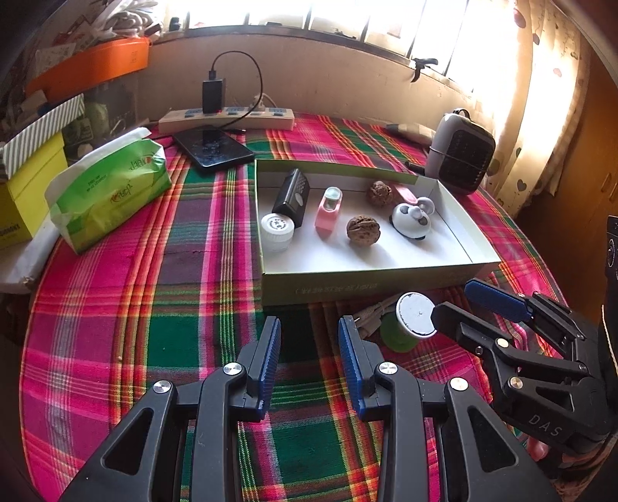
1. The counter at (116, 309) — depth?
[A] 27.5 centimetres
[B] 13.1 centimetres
B
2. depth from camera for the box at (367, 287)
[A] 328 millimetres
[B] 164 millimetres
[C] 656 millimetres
B
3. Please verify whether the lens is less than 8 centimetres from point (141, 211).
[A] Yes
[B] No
B
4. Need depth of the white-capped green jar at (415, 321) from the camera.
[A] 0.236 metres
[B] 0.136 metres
B
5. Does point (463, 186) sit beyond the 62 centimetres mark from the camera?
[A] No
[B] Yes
A
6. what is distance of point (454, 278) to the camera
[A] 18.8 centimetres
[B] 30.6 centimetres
A
